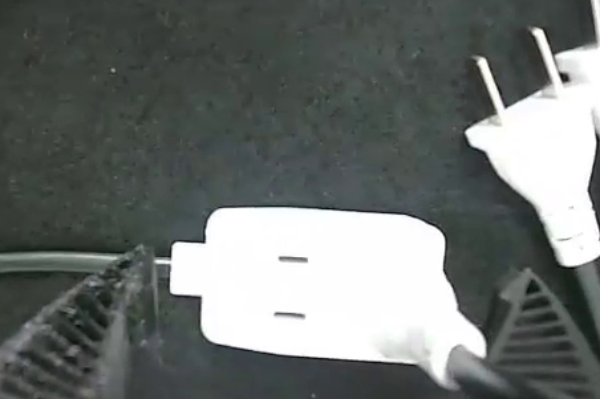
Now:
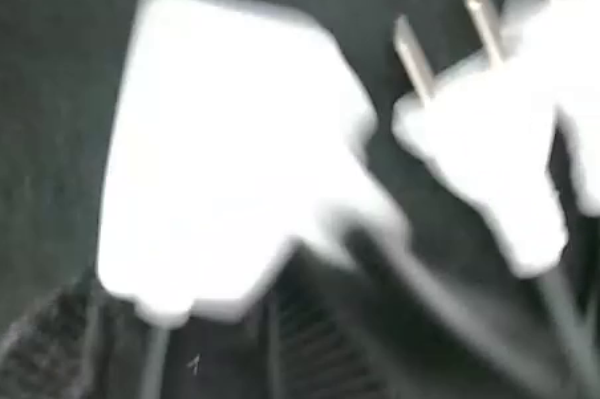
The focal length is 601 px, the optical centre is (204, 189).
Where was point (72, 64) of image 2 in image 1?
[213, 67]
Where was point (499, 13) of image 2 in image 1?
[554, 44]
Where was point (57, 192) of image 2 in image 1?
[187, 173]
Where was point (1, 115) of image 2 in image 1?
[151, 106]
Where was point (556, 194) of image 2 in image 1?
[597, 194]
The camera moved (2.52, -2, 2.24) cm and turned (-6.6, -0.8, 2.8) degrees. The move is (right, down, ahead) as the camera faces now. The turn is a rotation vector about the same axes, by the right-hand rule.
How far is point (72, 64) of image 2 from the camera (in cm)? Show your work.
Same point in image 1: (213, 67)
Lens distortion: small
Without the rotation = (213, 67) rotated by (6.6, 0.8, -2.8) degrees = (214, -8)
Parallax in x = 214 - 72 = 142 px
Pixels from centre = 214 - 204 = 10 px
Depth = (focal length × move right - pixels from centre × move ahead) / parallax = (601 × 2.52 - 10 × 2.24) / 142 = (1514.52 - 22.4) / 142 = 1492.12 / 142 = 10.5 cm
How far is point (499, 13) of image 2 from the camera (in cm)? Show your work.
Same point in image 1: (554, 44)
Lens distortion: small
Without the rotation = (554, 44) rotated by (6.6, 0.8, -2.8) degrees = (569, -52)
Parallax in x = 569 - 499 = 70 px
Pixels from centre = 569 - 204 = 365 px
Depth = (focal length × move right - pixels from centre × move ahead) / parallax = (601 × 2.52 - 365 × 2.24) / 70 = (1514.52 - 817.6) / 70 = 696.92 / 70 = 10.0 cm
